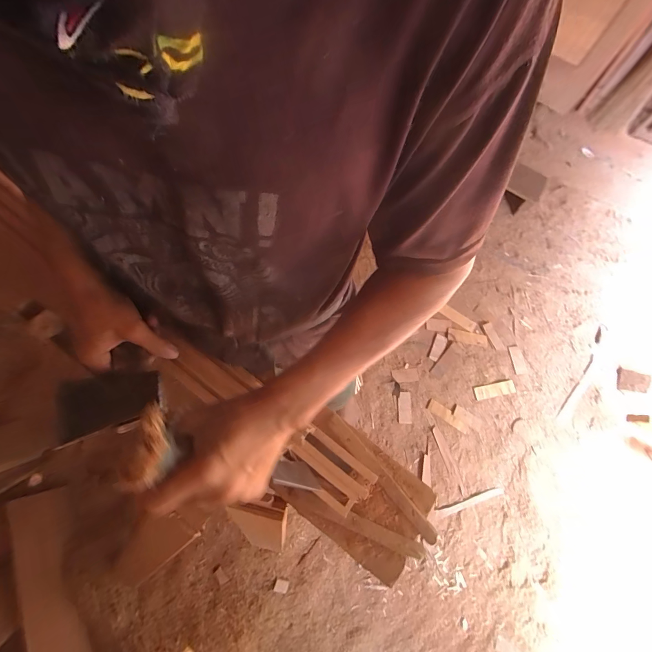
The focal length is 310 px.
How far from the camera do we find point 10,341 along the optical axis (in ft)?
3.901

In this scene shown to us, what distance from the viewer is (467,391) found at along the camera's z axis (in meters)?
1.336

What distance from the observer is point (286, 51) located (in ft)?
0.420

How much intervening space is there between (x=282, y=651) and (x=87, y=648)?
1.635 feet

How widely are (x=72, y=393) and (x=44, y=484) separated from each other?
884 mm

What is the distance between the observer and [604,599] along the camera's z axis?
4.373 feet

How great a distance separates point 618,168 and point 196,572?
286.0 cm

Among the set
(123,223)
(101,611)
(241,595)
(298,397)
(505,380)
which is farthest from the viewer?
(505,380)

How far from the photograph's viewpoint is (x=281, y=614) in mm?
914

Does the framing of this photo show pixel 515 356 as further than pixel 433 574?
Yes

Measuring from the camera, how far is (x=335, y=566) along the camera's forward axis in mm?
1016

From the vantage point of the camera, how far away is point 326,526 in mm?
489

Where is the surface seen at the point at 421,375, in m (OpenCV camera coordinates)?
(0.419, 0.218, 1.346)

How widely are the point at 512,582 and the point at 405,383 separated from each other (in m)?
0.749

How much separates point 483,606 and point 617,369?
3.704 ft

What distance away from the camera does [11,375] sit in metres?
1.134

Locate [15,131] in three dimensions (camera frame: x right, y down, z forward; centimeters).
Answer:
(-16.4, -10.3, 16.2)

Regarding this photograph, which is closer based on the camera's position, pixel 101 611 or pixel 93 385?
pixel 93 385

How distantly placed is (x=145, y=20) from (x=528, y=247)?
1920mm

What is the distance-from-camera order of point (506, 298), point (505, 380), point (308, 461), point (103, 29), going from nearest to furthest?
point (103, 29)
point (308, 461)
point (505, 380)
point (506, 298)

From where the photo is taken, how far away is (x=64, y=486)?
930 millimetres

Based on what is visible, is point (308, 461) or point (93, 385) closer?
point (93, 385)

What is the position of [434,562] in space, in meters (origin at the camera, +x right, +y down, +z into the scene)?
(0.380, 0.828, 1.071)
